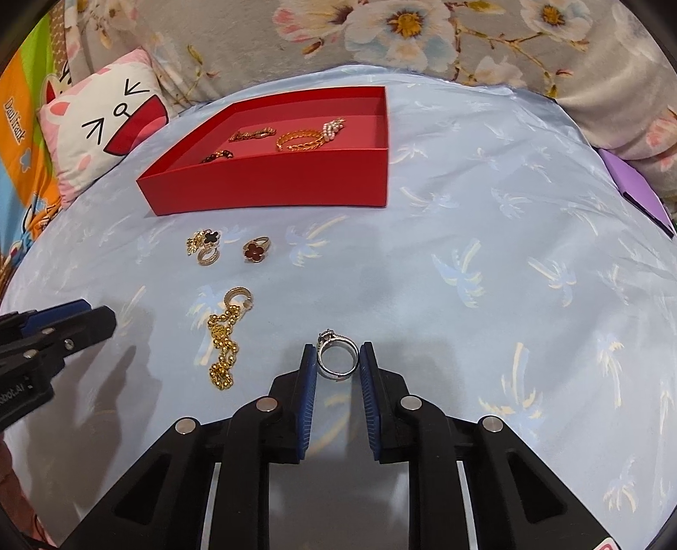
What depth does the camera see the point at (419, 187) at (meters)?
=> Maybe 0.22 m.
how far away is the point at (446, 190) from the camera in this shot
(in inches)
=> 8 in or so.
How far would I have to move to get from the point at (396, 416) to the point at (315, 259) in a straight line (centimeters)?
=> 12 cm or so.
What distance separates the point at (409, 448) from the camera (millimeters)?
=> Estimated at 63 mm.
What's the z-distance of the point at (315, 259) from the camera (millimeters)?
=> The point at (315, 259) sits about 176 mm away.
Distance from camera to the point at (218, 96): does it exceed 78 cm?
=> no
